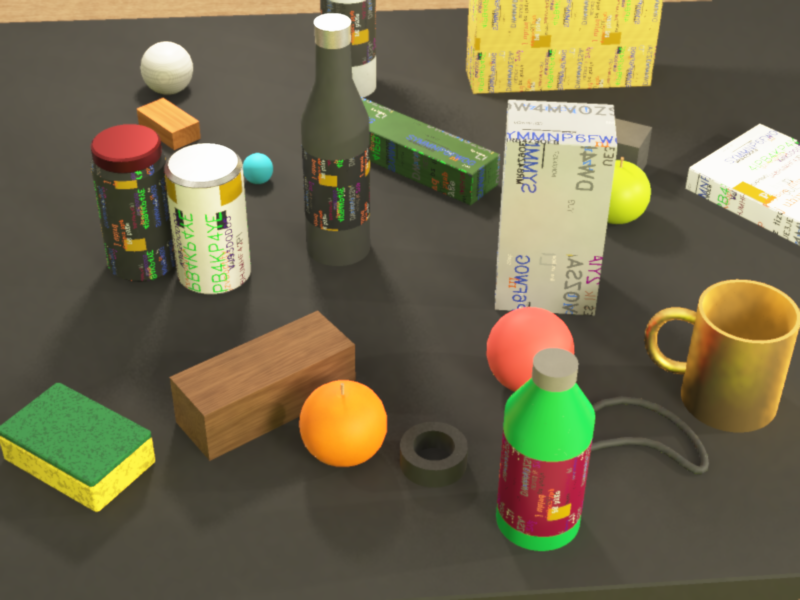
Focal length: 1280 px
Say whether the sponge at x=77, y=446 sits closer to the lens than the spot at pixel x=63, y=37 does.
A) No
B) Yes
B) Yes
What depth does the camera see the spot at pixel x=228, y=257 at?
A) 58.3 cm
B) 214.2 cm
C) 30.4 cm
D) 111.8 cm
D) 111.8 cm
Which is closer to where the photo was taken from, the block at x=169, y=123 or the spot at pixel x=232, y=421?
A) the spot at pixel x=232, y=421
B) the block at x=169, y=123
A) the spot at pixel x=232, y=421
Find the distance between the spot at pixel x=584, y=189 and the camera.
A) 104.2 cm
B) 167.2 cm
A) 104.2 cm
